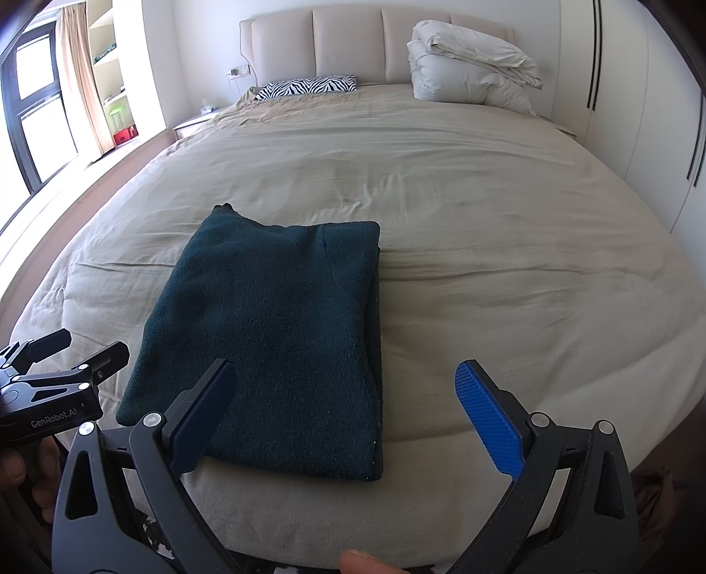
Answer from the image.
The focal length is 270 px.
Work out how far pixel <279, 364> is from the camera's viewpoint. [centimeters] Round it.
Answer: 21 cm
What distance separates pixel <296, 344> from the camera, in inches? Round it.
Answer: 9 in
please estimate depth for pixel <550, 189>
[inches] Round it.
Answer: 17 in
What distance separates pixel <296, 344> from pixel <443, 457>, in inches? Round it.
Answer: 6 in
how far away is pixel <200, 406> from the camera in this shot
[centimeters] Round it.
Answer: 7 cm
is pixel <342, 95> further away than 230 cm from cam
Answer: no
